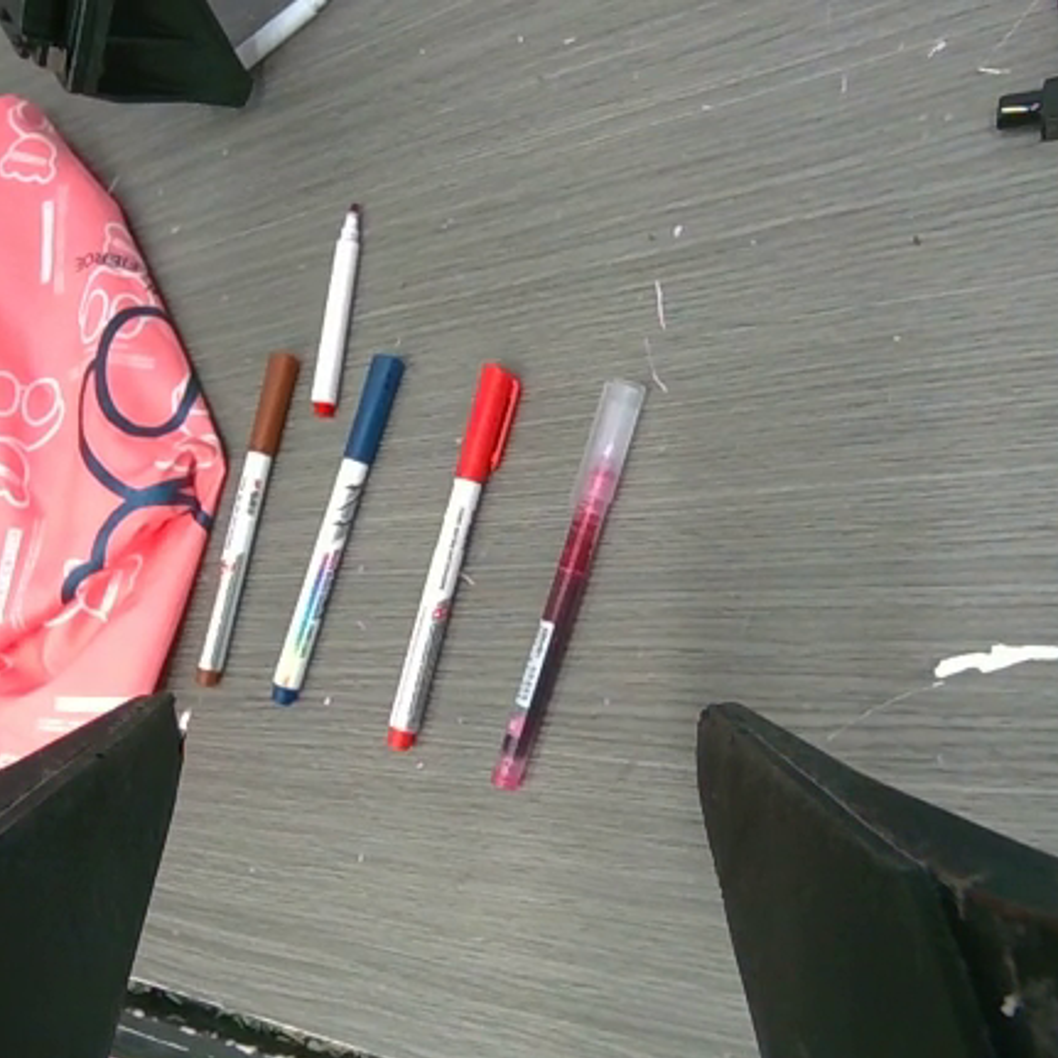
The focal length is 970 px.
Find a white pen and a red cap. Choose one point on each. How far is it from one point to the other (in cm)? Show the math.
White pen: at (389, 369), depth ≈ 36.6 cm
Red cap: at (497, 398), depth ≈ 33.9 cm
Offset across the image ≈ 4.3 cm
Depth offset = 36.6 − 33.9 = 2.7 cm
Distance = √(offset across the image² + depth offset²) = √(4.3² + 2.7²) = 5.1 cm
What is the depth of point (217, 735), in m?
0.41
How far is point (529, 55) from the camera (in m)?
0.35
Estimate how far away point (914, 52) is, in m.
0.28
